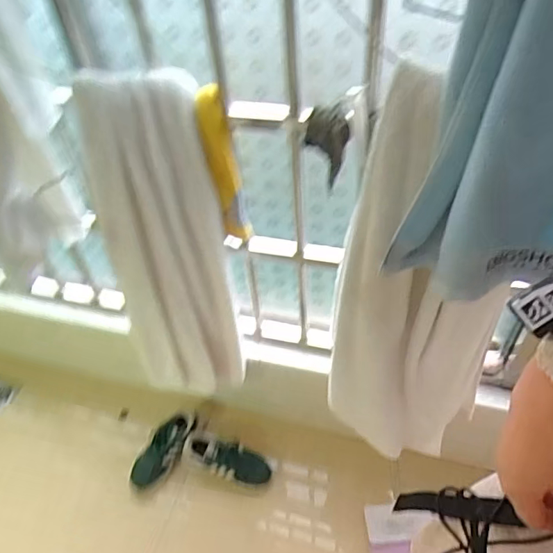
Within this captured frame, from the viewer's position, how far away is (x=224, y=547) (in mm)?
1147

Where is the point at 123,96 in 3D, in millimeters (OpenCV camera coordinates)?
(-232, -273, 735)

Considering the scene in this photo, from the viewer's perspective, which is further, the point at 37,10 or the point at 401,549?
the point at 401,549

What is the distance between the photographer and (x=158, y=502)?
1.246m

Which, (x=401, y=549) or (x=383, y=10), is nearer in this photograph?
(x=383, y=10)

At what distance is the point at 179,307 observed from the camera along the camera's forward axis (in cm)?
104.7

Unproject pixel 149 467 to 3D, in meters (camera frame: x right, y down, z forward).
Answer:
(-0.342, 0.517, 1.312)

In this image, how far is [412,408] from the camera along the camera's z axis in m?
1.005

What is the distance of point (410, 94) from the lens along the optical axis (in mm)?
597

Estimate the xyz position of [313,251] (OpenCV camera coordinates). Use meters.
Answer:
(0.076, -0.052, 0.998)

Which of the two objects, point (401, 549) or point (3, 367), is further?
point (3, 367)

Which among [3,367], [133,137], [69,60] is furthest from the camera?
[3,367]

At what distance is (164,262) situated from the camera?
0.965m

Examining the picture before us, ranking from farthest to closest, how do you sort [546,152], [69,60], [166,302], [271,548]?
[271,548], [166,302], [69,60], [546,152]

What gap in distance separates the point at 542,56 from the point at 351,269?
421mm

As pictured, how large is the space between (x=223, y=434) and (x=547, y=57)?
124.9 cm

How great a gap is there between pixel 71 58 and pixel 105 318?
0.717 m

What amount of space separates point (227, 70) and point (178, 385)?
2.403 feet

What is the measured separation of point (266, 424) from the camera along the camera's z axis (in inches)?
56.97

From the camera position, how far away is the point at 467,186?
548mm

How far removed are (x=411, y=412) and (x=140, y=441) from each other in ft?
4.914

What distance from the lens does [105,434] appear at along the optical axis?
218.4cm

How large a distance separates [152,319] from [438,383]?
60.2cm
